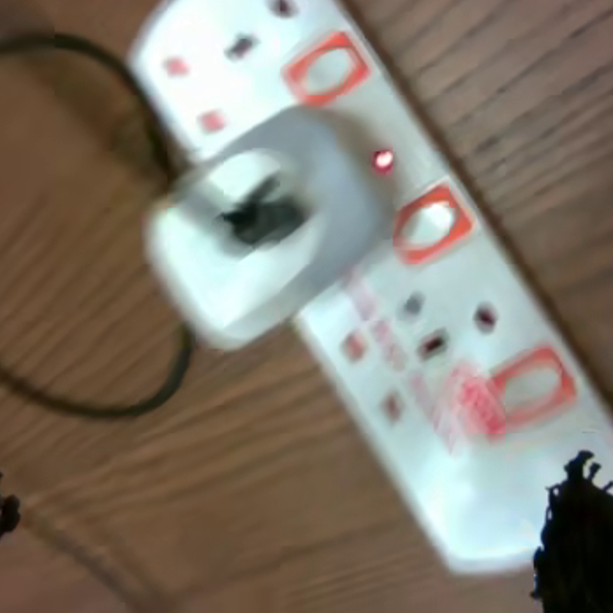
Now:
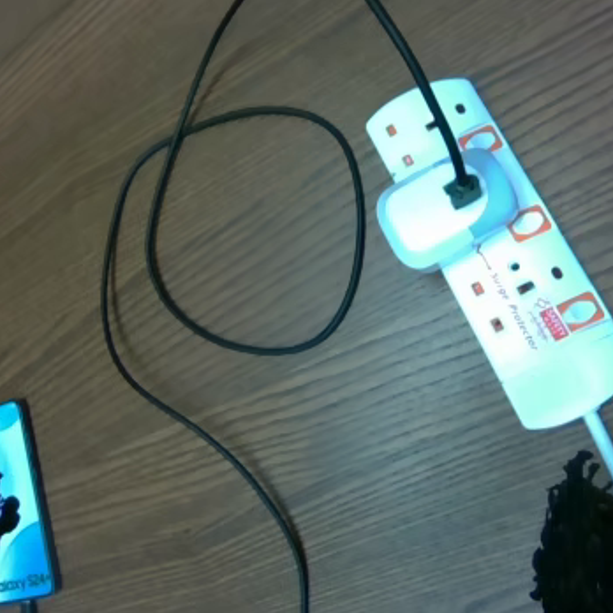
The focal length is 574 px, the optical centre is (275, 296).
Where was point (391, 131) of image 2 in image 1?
[177, 68]
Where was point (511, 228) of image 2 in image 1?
[397, 239]
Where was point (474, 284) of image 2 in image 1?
[348, 339]
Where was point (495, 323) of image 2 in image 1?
[389, 406]
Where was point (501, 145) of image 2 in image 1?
[367, 70]
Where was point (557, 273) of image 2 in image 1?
[487, 316]
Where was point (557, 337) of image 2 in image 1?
[493, 437]
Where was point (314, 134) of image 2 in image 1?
[89, 74]
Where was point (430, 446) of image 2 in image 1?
[334, 548]
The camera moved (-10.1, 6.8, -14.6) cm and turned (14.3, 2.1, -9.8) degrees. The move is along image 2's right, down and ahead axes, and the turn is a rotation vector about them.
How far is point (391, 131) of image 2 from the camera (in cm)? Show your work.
Match in image 1: (177, 68)
Lens distortion: small
Without the rotation = (177, 68) rotated by (-14.3, -2.1, 9.8) degrees = (189, 206)
Disparity in x = 189 - 391 = -202 px
Pixels from centre = 189 - 275 = -86 px
Depth = (focal length · move right - pixels from centre · move ahead) / disparity = (574 · (-10.1) - (-86) · (-14.6)) / (-202) = (-5797.4 - 1255.6) / (-202) = -7053 / (-202) = 34.9 cm
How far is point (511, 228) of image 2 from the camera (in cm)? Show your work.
Match in image 1: (397, 239)
Lens distortion: small
Without the rotation = (397, 239) rotated by (-14.3, -2.1, 9.8) degrees = (372, 402)
Disparity in y = 402 - 228 = 174 px
Pixels from centre = 402 - 296 = 106 px
Depth = (focal length · move down - pixels from centre · move ahead) / disparity = (574 · 6.8 - 106 · (-14.6)) / 174 = (3903.2 - (-1547.6)) / 174 = 5450.8 / 174 = 31.3 cm
